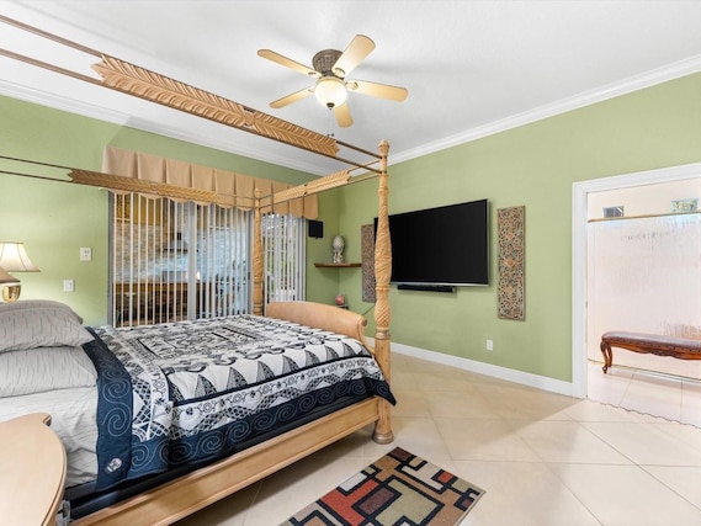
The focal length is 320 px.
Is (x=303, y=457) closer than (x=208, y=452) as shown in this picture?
No

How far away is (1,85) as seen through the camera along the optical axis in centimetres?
263

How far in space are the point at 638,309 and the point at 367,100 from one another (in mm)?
3988

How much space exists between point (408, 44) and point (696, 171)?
92.5 inches

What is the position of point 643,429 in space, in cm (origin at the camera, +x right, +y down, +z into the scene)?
(220, 124, 235)

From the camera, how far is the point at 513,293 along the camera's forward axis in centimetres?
332

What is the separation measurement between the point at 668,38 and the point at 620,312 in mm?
3007

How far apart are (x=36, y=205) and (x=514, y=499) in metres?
4.14

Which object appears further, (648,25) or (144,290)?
(144,290)

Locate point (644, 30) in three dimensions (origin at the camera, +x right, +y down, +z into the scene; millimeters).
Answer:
(1953, -1542, 2072)

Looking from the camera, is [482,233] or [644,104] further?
[482,233]

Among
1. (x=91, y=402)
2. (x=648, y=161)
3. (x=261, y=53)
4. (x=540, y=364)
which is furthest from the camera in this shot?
(x=540, y=364)

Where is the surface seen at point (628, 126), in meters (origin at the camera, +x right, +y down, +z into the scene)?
(2.37, -1.16, 2.66)

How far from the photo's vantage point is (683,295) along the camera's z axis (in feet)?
11.4

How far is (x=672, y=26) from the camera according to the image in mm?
2037

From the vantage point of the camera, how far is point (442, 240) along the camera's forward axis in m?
3.82

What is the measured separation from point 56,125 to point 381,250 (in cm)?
315

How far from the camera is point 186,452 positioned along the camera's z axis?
4.49 ft

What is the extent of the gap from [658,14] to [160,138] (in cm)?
425

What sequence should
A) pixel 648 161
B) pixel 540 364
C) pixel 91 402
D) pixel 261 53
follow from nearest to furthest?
1. pixel 91 402
2. pixel 261 53
3. pixel 648 161
4. pixel 540 364

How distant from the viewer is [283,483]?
183 centimetres

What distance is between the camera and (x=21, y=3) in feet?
6.19

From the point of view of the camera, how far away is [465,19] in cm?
199
